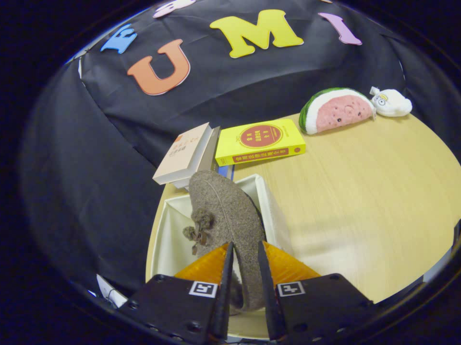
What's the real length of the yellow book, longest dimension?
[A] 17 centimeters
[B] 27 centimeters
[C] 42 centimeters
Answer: B
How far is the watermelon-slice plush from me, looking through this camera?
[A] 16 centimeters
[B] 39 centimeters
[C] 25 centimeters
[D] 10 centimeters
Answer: B
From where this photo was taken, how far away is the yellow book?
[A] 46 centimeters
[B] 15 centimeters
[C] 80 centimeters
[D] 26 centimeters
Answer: A
